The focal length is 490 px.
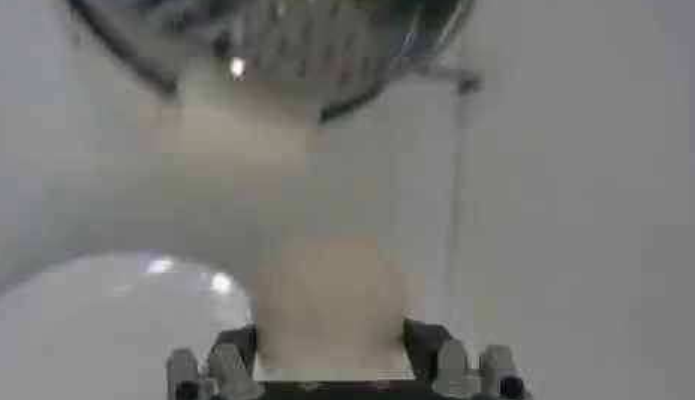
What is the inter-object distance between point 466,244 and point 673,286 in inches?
12.93

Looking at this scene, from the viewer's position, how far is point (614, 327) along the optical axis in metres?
0.648

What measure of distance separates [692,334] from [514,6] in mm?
503

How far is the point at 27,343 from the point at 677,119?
2.747 feet

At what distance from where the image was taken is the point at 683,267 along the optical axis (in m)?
0.696

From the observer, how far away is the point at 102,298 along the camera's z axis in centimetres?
39.5

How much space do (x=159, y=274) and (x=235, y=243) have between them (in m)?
0.076

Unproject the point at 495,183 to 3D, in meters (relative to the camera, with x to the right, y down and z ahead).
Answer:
(0.173, -0.019, 0.595)

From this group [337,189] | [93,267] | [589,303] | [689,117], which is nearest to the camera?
[93,267]

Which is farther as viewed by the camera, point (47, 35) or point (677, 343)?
point (677, 343)

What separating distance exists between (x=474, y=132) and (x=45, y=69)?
0.455 metres

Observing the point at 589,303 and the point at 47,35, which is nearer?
the point at 47,35

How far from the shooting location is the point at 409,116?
565 millimetres

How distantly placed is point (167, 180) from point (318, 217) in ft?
0.505

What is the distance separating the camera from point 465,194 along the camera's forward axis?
585 mm

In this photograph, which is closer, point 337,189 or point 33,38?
point 33,38

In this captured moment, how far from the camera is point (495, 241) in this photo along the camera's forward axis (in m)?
0.584

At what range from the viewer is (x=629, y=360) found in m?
0.650

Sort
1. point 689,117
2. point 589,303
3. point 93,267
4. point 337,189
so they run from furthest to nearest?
point 689,117, point 589,303, point 337,189, point 93,267

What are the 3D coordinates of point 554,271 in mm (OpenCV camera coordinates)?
(252, 88, 614)

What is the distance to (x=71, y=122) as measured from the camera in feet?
1.341

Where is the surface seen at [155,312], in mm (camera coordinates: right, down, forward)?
(-170, 99, 415)

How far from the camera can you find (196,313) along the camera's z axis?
0.430 metres
